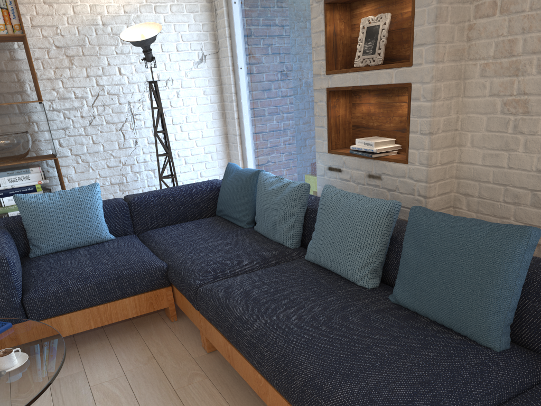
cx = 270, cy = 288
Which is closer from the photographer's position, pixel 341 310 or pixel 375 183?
pixel 341 310

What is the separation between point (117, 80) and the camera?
390 cm

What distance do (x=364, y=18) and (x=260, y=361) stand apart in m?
1.91

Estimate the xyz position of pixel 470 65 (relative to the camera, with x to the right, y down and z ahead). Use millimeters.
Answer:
(888, -991, 2046)

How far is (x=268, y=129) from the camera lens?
3.96m

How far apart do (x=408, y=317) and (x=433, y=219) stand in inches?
15.4

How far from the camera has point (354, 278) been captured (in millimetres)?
2119

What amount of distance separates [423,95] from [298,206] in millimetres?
876

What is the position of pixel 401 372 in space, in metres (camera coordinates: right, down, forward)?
(0.42, 0.27, 1.48)

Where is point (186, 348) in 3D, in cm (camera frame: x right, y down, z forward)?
(-47, 33, 258)

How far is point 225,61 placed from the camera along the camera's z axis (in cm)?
413

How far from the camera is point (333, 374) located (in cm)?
152

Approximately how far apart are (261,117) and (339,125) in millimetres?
1399

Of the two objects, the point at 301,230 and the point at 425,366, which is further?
the point at 301,230

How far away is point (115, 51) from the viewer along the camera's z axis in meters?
3.82

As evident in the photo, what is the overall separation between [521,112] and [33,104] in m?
3.50

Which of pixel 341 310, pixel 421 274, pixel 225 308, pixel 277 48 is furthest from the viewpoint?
pixel 277 48

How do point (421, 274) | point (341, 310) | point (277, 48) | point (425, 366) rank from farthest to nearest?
point (277, 48), point (341, 310), point (421, 274), point (425, 366)

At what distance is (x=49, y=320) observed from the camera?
8.25ft

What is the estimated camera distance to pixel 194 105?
427cm

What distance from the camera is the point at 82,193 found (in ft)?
9.89

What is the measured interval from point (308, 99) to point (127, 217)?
156 centimetres

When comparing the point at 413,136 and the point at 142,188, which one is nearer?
the point at 413,136
